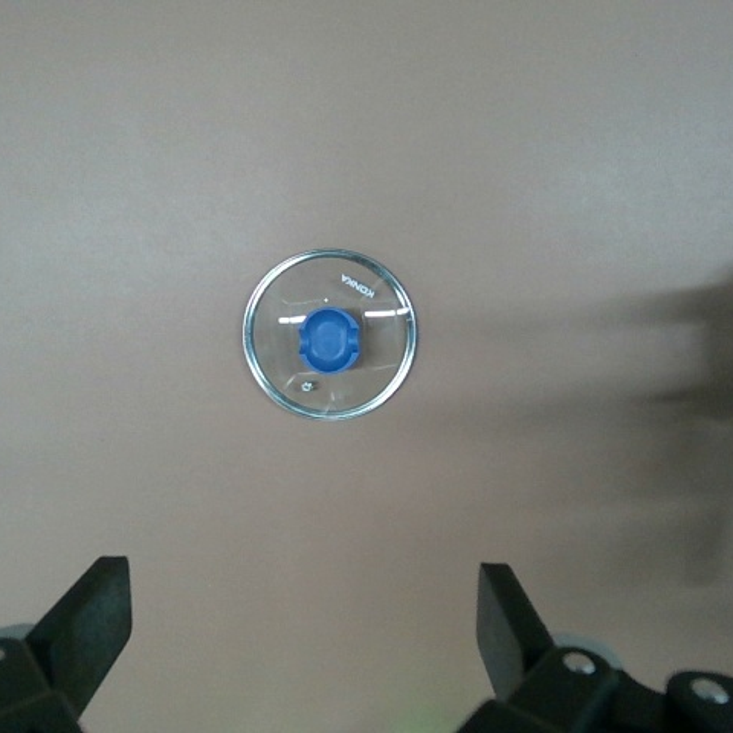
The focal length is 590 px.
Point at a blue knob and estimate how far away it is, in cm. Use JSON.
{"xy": [329, 332], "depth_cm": 54.1}
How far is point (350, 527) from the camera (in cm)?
63.4
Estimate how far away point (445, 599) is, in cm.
64.6
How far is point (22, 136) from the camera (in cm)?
56.8
